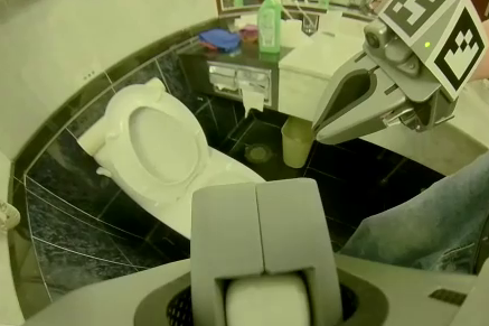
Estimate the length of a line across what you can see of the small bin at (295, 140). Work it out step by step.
True size ≈ 18.3 cm
Opposite edges: (282, 138), (310, 148)
Apparent size = sqrt((310 - 282)^2 + (148 - 138)^2) = 30 px
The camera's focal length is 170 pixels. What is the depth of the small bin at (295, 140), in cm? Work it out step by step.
Distance = focal length * true size / apparent size = 170 * 18.3 / 30 = 103.7 cm
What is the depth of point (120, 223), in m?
0.733
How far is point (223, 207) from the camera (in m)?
0.079
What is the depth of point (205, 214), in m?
0.078
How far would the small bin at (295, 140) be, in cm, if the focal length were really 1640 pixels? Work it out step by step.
Distance = focal length * true size / apparent size = 1640 * 18.3 / 30 = 1000.4 cm
